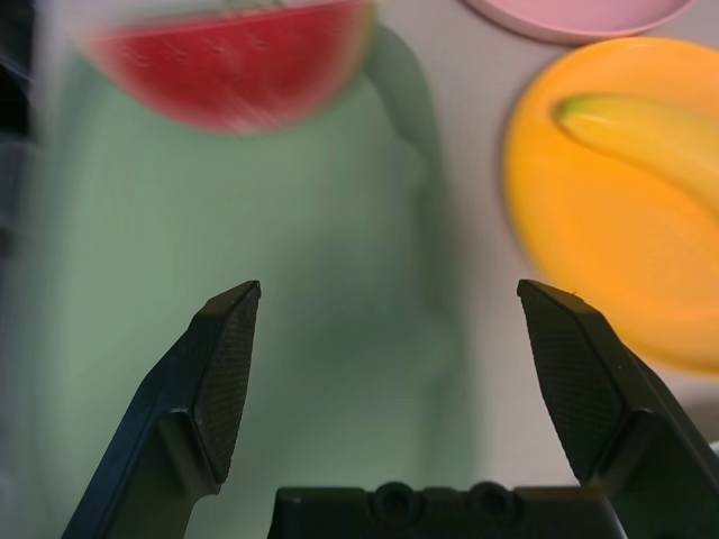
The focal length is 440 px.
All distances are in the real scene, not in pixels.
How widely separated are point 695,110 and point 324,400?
0.272m

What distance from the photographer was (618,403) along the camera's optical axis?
0.078m

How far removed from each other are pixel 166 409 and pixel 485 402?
17.3cm

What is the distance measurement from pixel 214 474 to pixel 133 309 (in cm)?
16.0

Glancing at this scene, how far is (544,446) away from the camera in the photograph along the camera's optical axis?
209mm

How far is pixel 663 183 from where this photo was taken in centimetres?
24.7

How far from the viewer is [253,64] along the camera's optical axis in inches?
8.82

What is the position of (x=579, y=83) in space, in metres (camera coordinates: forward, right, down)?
(0.251, 0.129, -0.106)

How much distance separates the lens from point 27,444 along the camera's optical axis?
0.201 metres

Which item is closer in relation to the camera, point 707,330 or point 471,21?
point 707,330

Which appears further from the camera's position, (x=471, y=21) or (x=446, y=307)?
(x=471, y=21)

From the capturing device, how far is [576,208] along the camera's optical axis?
24.0cm

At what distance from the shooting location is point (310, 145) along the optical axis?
0.253m

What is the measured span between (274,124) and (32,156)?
13.3cm

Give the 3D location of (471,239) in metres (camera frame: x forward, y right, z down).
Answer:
(0.240, 0.064, -0.016)

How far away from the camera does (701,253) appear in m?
0.236

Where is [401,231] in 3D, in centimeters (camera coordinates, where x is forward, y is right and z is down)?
(24.0, 2.6, -2.0)

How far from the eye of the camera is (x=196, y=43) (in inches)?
8.26

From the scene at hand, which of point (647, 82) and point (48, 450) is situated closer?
point (48, 450)

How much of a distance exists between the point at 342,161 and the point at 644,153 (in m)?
0.166

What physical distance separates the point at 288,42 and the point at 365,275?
4.87 inches

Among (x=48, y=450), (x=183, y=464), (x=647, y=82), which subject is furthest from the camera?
(x=647, y=82)

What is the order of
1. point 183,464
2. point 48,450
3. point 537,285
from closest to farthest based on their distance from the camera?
1. point 183,464
2. point 537,285
3. point 48,450
